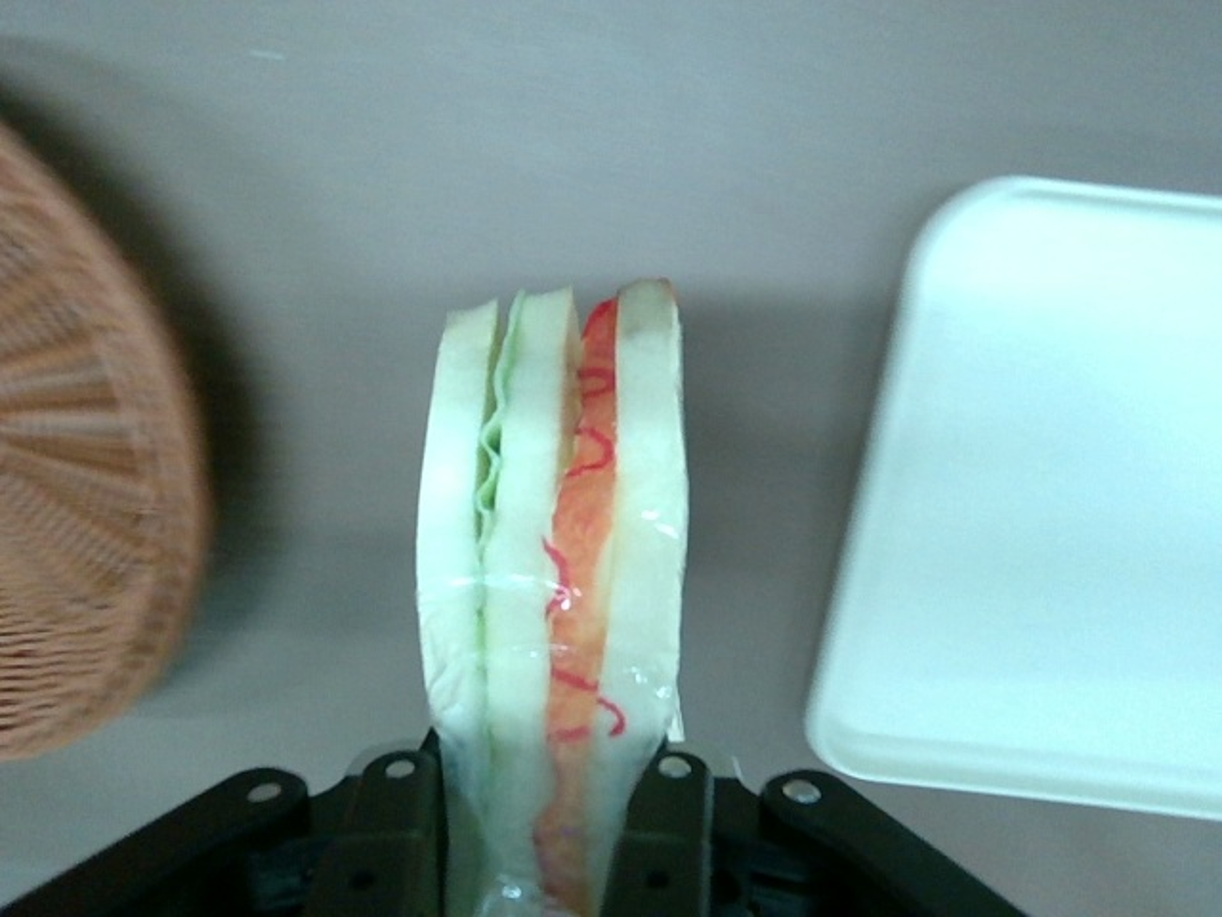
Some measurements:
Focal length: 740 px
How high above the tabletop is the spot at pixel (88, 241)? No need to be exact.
5 cm.

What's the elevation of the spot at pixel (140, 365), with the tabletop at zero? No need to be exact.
5 cm.

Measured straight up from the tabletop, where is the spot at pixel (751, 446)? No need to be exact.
0 cm.

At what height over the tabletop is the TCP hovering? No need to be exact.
16 cm.

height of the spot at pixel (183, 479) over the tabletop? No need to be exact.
5 cm.

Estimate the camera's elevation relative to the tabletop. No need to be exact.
29 cm.

